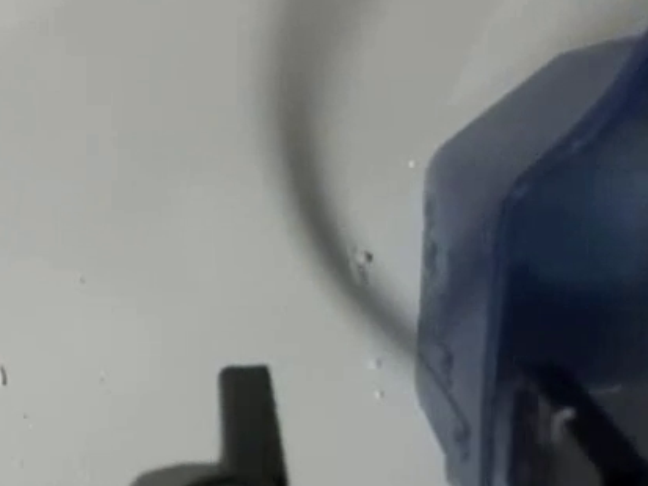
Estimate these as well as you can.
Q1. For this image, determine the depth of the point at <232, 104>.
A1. It's 22 cm away.

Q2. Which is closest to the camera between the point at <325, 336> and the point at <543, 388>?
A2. That would be the point at <543, 388>.

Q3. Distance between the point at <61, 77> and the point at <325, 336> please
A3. They're about 7 cm apart.

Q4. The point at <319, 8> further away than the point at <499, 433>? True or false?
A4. true

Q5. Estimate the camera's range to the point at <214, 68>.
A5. Depth: 22 cm.

